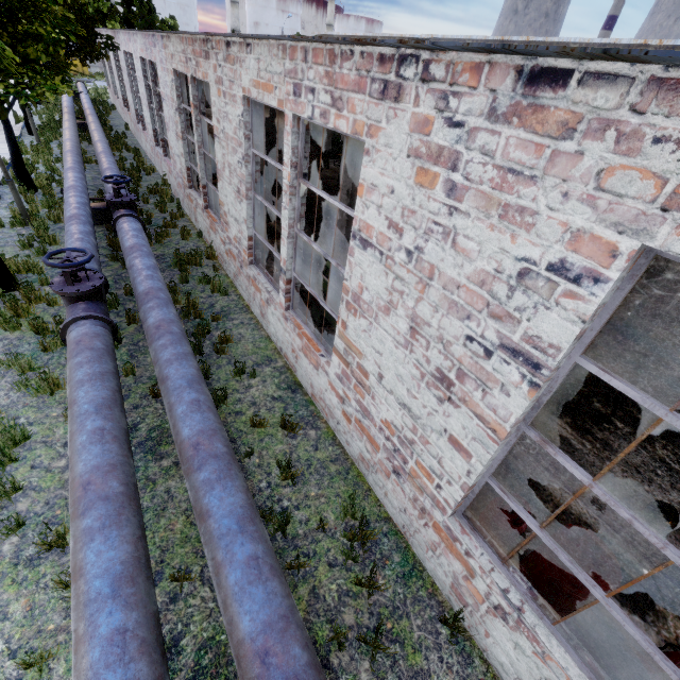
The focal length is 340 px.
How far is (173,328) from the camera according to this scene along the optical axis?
5.38 metres

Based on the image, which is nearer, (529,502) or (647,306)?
(529,502)

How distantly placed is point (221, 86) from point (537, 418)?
8.78 meters

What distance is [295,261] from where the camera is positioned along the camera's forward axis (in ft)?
19.3

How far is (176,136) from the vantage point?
35.8ft

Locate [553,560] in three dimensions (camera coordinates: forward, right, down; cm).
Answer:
(369, 231, 239)

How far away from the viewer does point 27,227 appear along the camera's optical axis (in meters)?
10.0

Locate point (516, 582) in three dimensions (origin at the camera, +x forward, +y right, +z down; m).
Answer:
(3.28, 1.71, 2.34)

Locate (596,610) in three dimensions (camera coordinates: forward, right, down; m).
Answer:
(4.13, 3.12, 3.28)

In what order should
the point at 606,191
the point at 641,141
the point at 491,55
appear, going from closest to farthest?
the point at 641,141 → the point at 606,191 → the point at 491,55

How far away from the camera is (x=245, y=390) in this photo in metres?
6.25

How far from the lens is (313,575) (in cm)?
411

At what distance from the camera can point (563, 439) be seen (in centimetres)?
621

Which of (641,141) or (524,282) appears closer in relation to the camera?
(641,141)

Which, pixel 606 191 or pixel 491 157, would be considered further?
pixel 491 157

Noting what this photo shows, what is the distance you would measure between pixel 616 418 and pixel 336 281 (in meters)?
6.38

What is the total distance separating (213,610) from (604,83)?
548 centimetres

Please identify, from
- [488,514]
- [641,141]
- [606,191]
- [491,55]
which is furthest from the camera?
[488,514]

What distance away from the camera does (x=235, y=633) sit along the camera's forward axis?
2709 millimetres

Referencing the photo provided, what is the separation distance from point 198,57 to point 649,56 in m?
8.75

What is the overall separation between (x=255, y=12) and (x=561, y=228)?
110m

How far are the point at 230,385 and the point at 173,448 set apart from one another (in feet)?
4.87

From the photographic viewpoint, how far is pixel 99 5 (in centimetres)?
4591
